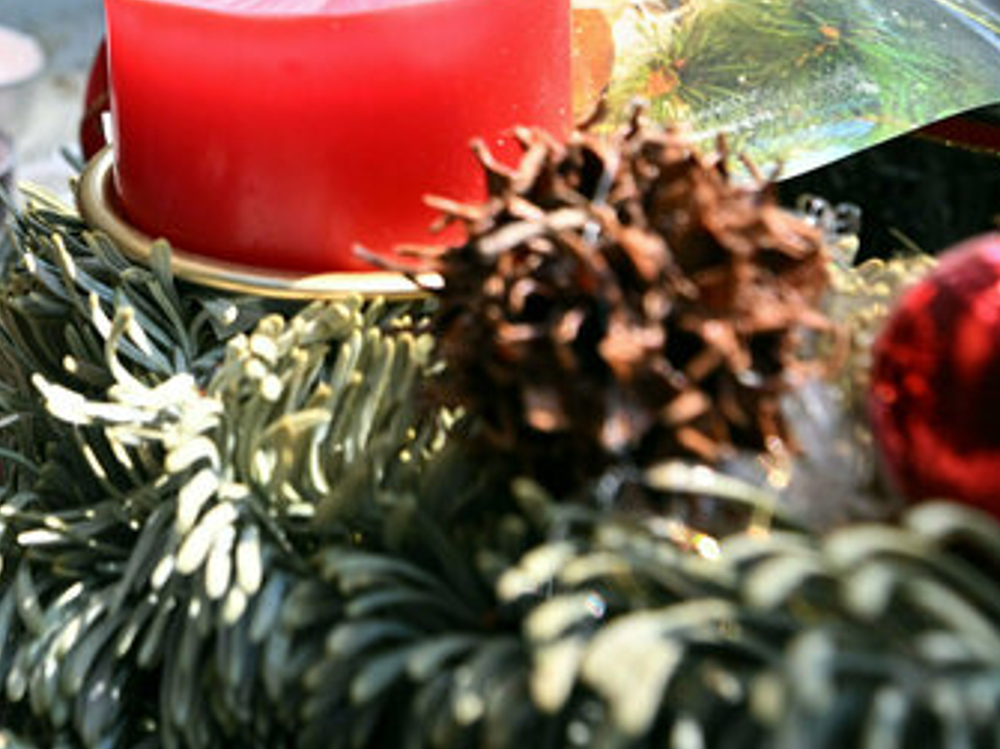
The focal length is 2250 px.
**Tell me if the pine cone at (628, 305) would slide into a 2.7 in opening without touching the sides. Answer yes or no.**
Yes

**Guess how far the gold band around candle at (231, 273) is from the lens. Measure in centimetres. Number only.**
25.9

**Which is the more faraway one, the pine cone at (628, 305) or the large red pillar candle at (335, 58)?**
large red pillar candle

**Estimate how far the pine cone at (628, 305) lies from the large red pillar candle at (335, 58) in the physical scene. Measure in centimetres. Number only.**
5.2

